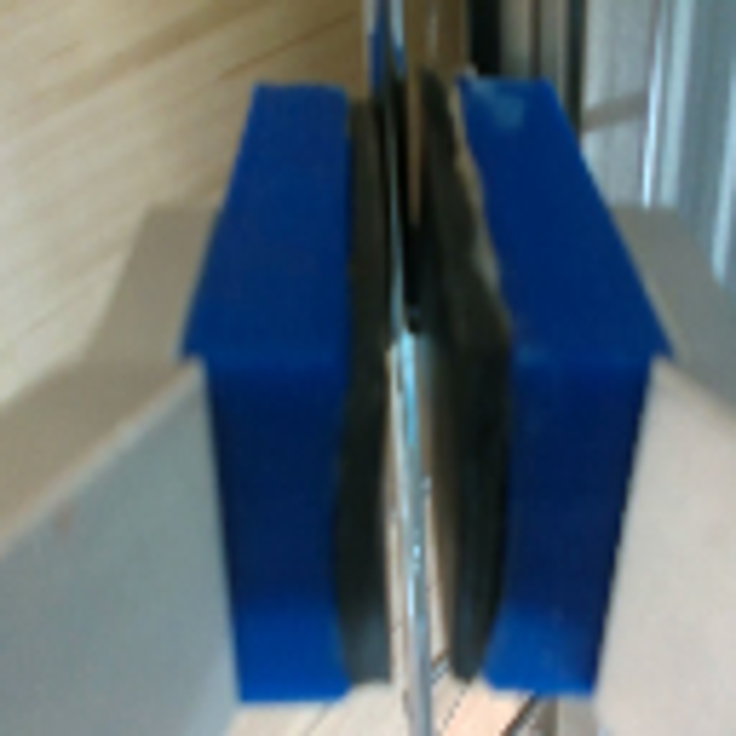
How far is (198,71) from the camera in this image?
0.544 feet

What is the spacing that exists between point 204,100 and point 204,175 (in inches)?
0.51

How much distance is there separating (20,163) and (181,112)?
0.036m

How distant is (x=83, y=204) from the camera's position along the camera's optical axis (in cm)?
15.3

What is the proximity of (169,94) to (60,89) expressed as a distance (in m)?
0.024

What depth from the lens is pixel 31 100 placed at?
0.470ft

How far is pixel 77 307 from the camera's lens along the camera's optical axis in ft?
0.513

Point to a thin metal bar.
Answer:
(405,462)

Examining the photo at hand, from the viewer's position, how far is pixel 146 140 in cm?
16.0

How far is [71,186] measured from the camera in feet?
0.496

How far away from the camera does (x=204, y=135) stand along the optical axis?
169 millimetres

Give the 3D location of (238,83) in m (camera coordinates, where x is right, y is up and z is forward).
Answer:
(-0.032, 0.051, 0.173)

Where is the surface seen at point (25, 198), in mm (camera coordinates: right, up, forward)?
(-70, 26, 146)

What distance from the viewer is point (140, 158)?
6.30 inches
